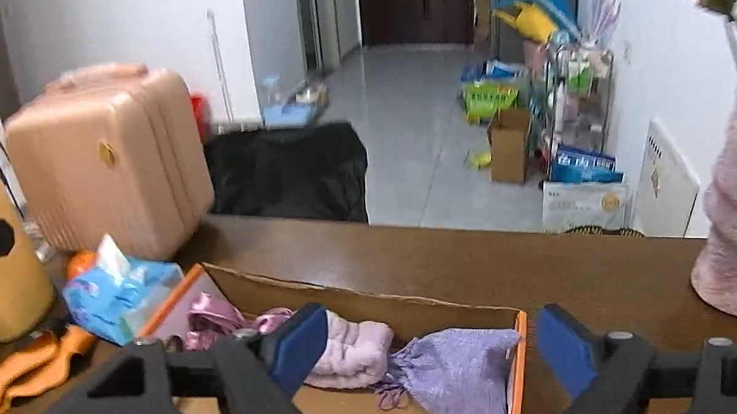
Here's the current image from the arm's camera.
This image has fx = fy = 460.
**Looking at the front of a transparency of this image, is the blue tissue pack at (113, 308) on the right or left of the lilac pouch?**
Left

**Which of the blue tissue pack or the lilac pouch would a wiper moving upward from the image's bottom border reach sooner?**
The lilac pouch

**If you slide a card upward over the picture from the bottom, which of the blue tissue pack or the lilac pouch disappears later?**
The blue tissue pack

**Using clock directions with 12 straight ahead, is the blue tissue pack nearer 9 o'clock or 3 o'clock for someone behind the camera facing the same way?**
9 o'clock

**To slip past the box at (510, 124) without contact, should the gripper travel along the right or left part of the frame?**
Left

